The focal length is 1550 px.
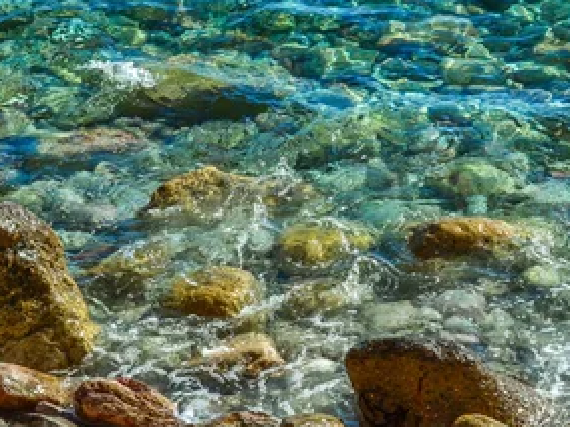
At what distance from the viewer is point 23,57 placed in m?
13.9

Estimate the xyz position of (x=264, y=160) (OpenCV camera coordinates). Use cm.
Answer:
(-15, -41, 1187)

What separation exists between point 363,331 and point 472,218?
4.72 feet

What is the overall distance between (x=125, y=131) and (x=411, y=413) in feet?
16.1

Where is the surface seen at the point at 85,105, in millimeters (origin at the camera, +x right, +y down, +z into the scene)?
(-1648, -893, 12935)

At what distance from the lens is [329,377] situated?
8.98m

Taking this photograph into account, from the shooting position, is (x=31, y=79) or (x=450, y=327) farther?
(x=31, y=79)

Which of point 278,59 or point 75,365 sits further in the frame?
point 278,59

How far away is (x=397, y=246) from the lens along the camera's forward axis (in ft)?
34.3

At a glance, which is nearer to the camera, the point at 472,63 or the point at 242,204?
the point at 242,204

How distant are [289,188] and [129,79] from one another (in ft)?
8.10

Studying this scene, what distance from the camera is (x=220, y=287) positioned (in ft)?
32.3

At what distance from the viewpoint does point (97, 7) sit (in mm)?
14883

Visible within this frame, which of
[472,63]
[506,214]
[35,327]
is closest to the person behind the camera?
[35,327]

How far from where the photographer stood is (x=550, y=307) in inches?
381

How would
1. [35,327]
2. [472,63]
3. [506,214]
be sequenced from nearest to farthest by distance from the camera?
[35,327] → [506,214] → [472,63]

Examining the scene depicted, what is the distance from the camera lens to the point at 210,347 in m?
9.35

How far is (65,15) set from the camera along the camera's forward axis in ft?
48.4

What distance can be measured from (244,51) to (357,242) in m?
3.78

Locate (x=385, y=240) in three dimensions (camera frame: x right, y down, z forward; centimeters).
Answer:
(69, 19, 1056)

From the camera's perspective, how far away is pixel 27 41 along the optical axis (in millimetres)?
14235

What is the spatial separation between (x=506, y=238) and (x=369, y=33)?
4.22m

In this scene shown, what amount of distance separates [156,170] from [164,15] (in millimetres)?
3233
